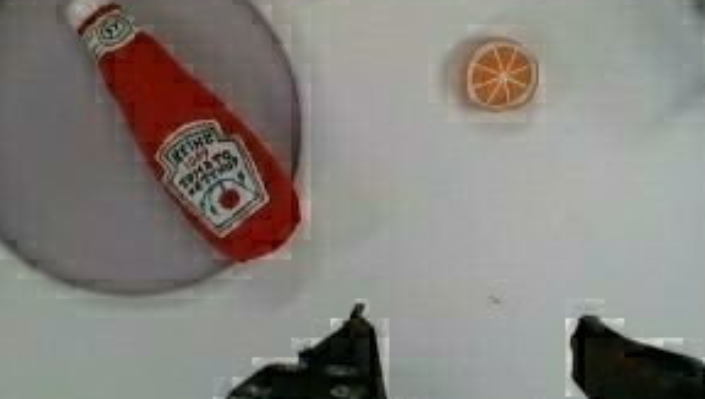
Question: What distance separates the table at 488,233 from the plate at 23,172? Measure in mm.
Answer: 333 millimetres

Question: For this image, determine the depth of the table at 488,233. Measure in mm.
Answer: 554 millimetres

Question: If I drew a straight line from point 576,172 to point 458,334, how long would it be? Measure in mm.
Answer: 146 millimetres

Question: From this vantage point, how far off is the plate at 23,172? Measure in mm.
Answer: 521 millimetres

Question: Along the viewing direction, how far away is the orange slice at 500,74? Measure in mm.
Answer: 550 millimetres

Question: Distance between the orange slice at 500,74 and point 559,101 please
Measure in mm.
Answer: 49 millimetres

